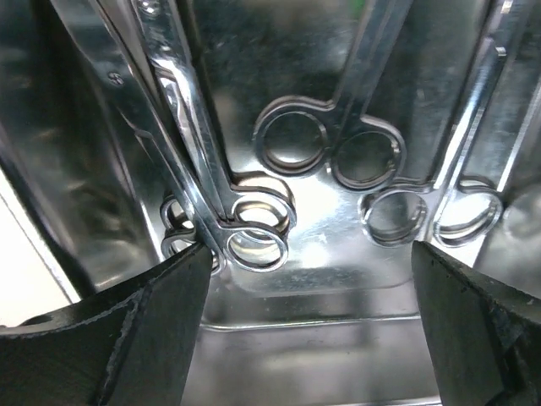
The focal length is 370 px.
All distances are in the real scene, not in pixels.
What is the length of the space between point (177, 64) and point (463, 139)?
10.0cm

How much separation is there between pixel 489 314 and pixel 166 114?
0.107m

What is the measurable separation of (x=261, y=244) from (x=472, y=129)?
0.308 feet

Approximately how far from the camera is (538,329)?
0.203 feet

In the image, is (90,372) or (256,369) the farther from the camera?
(256,369)

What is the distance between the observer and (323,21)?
0.103 meters

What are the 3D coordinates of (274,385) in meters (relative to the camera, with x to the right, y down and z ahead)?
(0.002, 0.086, 0.172)

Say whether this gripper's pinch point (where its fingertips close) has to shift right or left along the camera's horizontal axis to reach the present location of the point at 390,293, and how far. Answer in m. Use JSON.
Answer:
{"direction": "right", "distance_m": 0.044}

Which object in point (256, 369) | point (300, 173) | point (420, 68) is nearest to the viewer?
point (420, 68)

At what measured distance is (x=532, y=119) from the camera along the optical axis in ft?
0.393

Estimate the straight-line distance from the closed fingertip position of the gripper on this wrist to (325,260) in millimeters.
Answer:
19

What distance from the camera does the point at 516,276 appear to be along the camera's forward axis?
141mm

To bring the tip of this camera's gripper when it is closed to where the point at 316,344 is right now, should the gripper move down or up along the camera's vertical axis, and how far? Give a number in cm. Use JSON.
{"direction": "down", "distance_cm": 5.3}

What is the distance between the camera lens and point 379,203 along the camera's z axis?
14.4 cm

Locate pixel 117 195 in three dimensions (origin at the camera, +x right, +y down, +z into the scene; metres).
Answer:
(-0.052, -0.002, 0.131)

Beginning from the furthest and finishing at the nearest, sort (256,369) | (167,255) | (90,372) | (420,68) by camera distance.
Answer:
(256,369)
(167,255)
(420,68)
(90,372)

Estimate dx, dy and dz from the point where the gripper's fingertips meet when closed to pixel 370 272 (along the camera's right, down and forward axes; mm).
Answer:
(31, 14, 21)

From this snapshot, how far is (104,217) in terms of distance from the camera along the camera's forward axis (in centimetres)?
12.6

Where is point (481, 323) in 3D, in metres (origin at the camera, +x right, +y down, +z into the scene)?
(0.051, 0.029, 0.083)

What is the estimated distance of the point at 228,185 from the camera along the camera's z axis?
138 millimetres

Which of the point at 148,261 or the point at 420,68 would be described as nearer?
the point at 420,68

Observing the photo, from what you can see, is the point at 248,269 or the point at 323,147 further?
the point at 248,269

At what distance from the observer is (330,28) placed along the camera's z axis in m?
0.104

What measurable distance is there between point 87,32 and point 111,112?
23mm

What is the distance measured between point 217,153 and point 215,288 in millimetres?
74

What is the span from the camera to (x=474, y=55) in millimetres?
108
